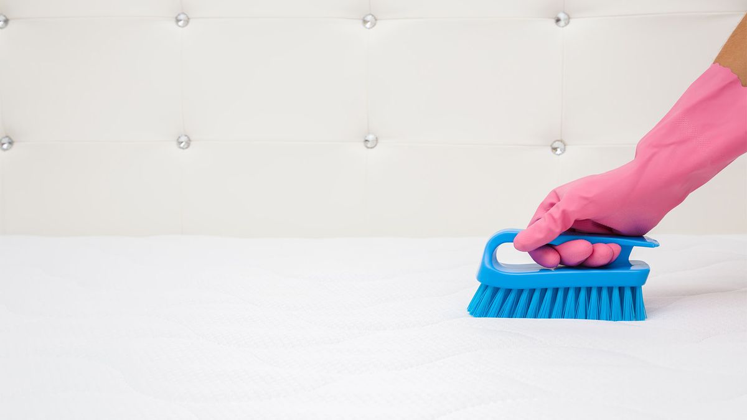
Input: How far is the blue bristles @ (559, 303) from me, looking through this camera, in inches?
Output: 32.4 inches
Input: How far apart are the blue bristles @ (559, 303) and the blue brush @ (563, 284) in real space, point to point, in inches?
Output: 0.7 inches
Input: I want to know how far the blue brush @ (563, 284) is from the camera. Report lengths in inches.
Output: 32.3 inches
